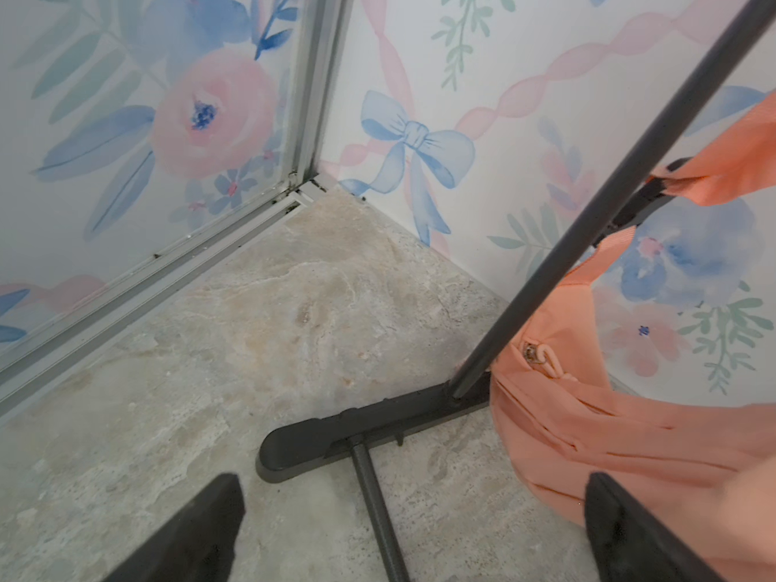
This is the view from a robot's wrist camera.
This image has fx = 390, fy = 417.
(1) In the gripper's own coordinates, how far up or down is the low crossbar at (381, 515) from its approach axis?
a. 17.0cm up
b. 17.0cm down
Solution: b. 17.0cm down
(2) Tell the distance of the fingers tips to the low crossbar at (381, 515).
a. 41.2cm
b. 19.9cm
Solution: b. 19.9cm
